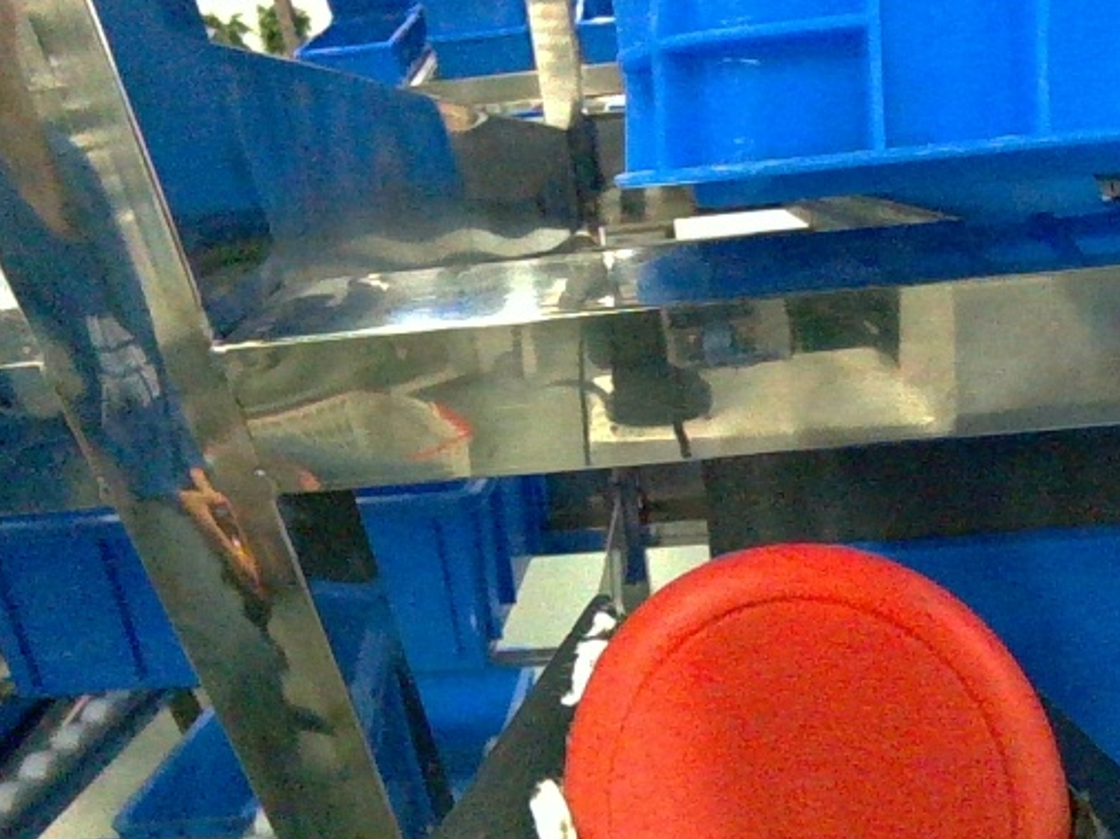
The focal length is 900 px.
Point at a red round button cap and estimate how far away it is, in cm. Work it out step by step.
Location: (809, 747)
Edges: (571, 739), (1052, 739)
Size in pixels = 1052 − 571 = 481 px
Real size ≈ 3.6 cm
Distance = focal length × real size ÷ size in pixels = 900 × 3.6 ÷ 481 = 6.7 cm
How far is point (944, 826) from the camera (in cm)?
7.3
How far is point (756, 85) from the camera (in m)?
0.15
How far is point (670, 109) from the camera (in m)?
0.16
